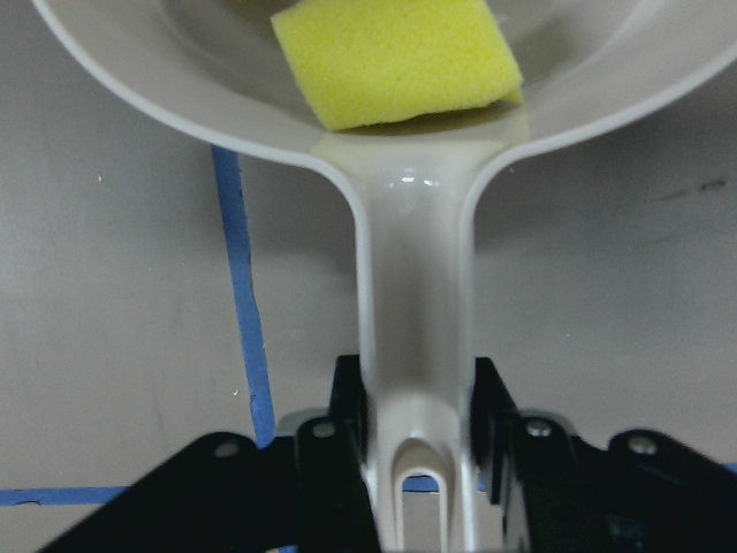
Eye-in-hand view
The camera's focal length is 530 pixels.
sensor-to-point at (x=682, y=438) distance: 0.237 m.
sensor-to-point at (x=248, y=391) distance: 0.237 m.
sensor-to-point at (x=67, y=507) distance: 0.251 m.
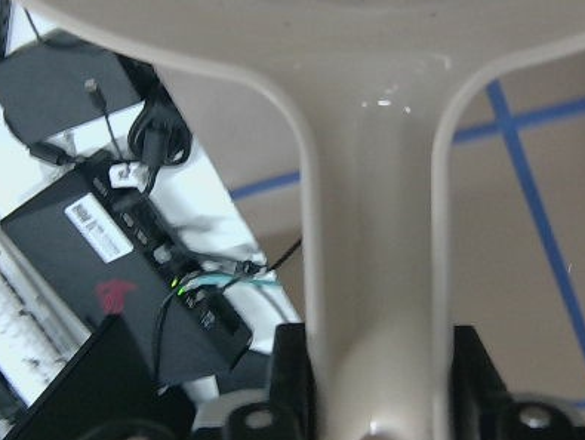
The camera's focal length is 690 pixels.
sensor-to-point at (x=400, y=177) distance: 0.133 m.
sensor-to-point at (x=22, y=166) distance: 0.720 m.
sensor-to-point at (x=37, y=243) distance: 0.751 m.
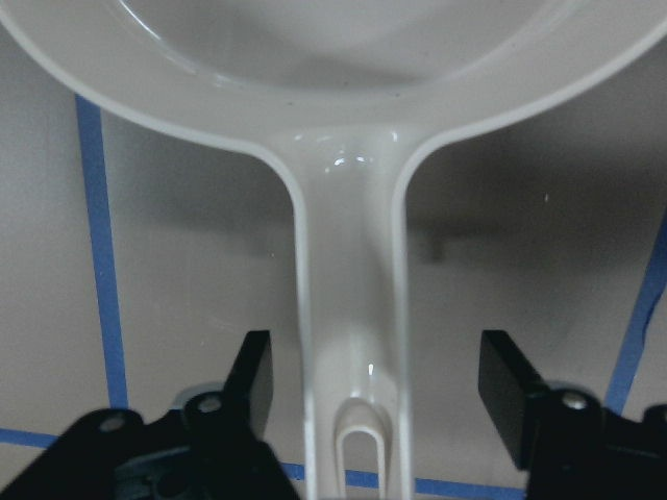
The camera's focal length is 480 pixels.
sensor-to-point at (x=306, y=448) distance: 0.157 m.
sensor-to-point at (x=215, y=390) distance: 0.107 m.
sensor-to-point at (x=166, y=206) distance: 0.209 m.
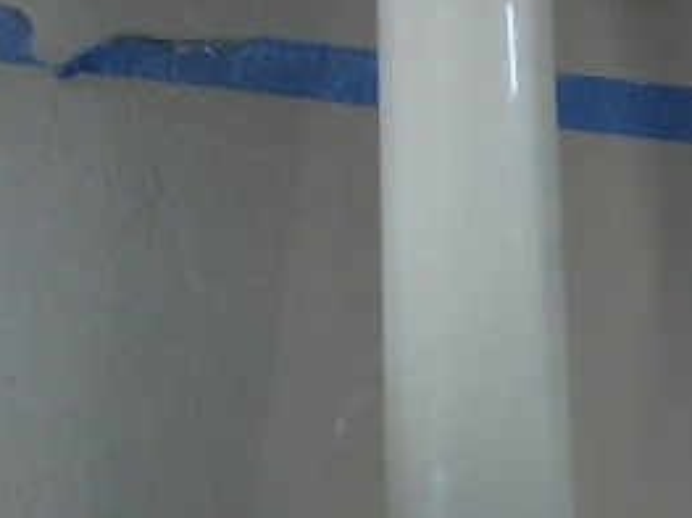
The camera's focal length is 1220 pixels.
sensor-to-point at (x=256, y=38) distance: 0.217 m.
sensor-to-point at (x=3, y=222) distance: 0.231 m.
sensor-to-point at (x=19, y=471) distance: 0.242 m.
